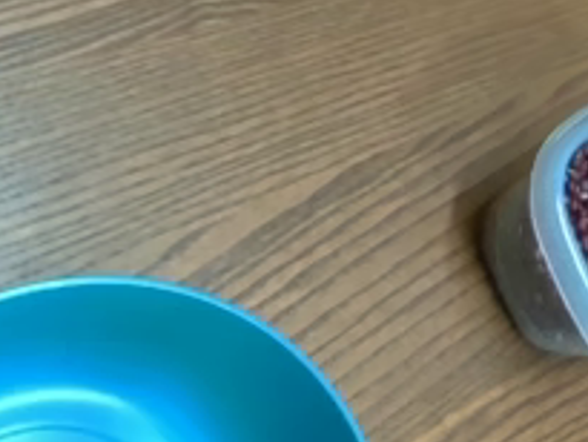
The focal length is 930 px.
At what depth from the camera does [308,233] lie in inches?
15.89

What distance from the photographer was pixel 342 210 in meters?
0.414

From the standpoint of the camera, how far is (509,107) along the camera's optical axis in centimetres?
47.4

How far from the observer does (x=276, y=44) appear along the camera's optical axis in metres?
0.416

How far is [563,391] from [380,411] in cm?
10.6

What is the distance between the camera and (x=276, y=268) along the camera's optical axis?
39.3 centimetres

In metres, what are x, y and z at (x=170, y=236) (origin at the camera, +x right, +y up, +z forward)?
(-0.047, -0.005, 0.375)

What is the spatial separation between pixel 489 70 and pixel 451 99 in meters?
0.032

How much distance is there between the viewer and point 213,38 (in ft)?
1.317

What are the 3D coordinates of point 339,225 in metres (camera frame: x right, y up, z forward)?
(0.021, -0.001, 0.412)

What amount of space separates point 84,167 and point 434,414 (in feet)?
0.599

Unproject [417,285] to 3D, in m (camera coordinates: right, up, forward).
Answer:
(0.057, -0.029, 0.424)

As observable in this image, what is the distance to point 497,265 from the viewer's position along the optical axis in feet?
1.411

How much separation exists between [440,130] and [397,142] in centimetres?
2.7

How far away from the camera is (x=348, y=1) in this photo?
440 millimetres

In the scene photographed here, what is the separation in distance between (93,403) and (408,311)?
16.2cm

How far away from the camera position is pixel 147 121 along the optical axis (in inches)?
14.96

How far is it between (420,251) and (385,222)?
0.071 ft
